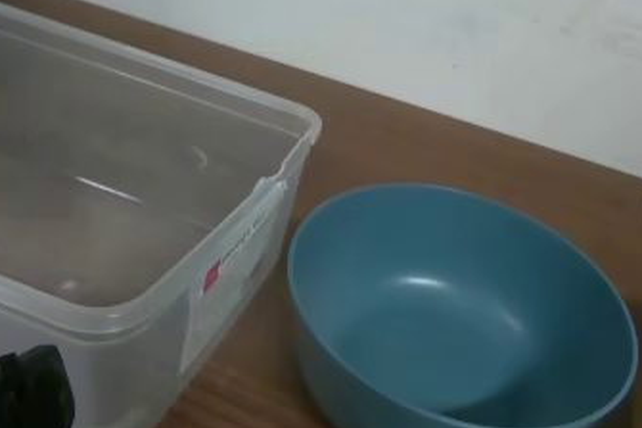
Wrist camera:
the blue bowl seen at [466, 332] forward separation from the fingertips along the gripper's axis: 21.1 cm.
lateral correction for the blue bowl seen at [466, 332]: Right.
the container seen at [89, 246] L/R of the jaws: Left.
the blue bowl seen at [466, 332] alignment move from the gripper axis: 5.4 cm right / 17.2 cm down.
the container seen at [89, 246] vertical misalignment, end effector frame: 12.7 cm down.
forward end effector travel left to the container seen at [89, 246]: 23.0 cm.
